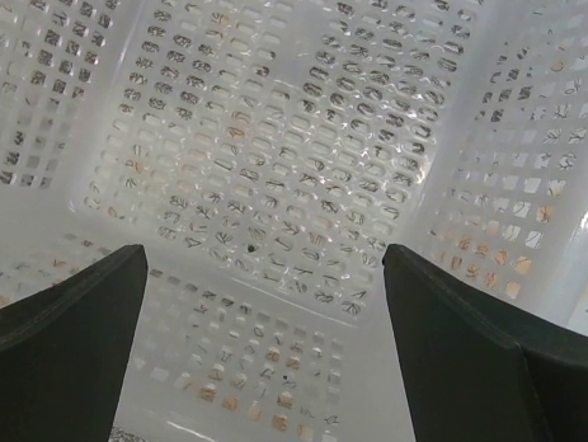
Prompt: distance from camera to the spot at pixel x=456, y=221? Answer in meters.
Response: 0.249 meters.

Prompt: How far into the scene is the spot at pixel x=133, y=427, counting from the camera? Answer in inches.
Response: 7.2 inches.

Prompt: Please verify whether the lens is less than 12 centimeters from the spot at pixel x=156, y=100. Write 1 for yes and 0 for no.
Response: 0

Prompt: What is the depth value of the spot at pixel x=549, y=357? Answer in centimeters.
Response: 6.9 centimeters.

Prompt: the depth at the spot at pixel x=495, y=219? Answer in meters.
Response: 0.218 meters.

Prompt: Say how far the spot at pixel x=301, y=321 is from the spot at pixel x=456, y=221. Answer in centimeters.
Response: 9.8 centimeters.

